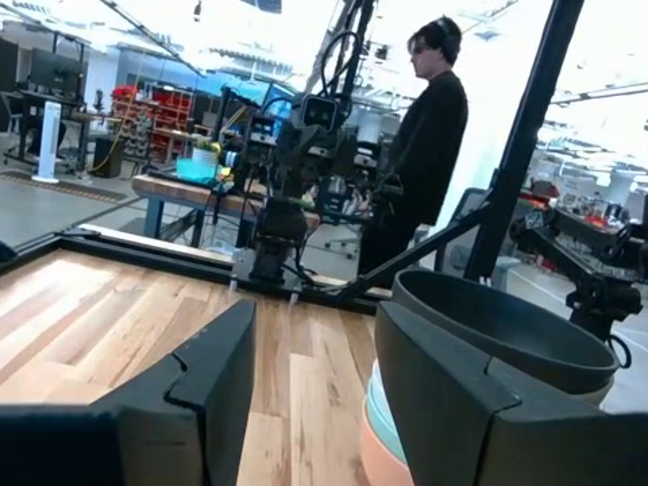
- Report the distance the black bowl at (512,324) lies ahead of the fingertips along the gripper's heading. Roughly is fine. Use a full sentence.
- In the pointing direction, the distance still to close between the jaws and the black bowl is 22 cm.
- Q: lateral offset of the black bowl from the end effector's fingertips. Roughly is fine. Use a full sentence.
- The left/right displacement of the black bowl relative to the tool tip is 18 cm right.
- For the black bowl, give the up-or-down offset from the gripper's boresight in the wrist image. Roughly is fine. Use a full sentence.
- In the eye-in-hand camera, the up/down gap between the gripper's aim and the black bowl is 13 cm down.
